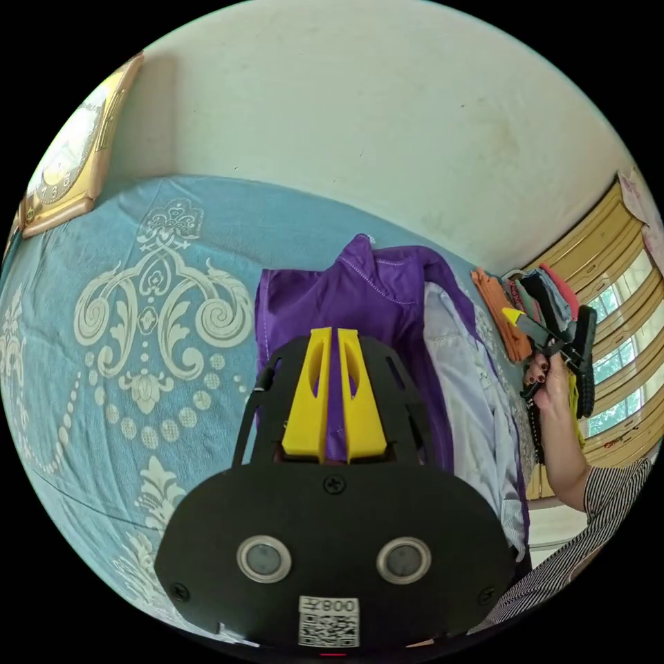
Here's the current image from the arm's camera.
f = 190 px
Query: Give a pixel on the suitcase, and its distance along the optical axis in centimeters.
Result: This photo doesn't show any suitcase.
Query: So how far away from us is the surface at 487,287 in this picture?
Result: 77.5 cm, roughly.
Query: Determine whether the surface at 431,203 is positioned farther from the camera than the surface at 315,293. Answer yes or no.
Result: Yes.
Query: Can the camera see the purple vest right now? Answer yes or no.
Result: Yes.
